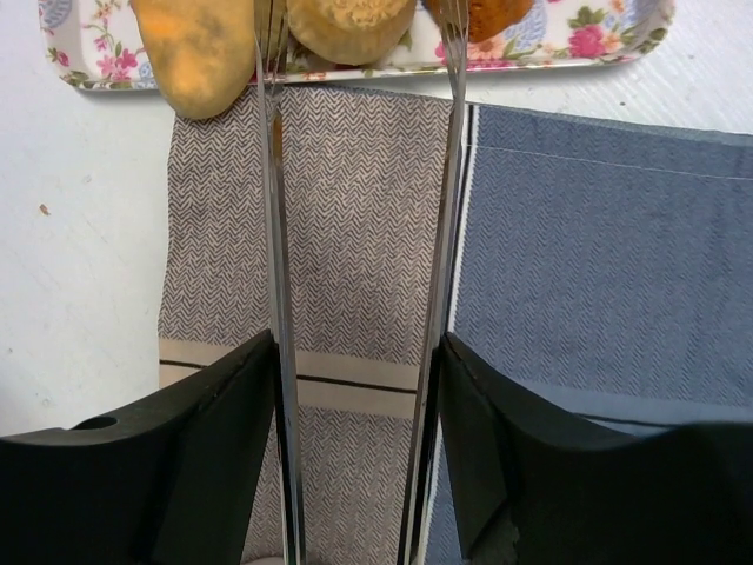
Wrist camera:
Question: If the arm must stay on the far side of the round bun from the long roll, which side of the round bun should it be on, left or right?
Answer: right

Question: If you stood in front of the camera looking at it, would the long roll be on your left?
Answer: no

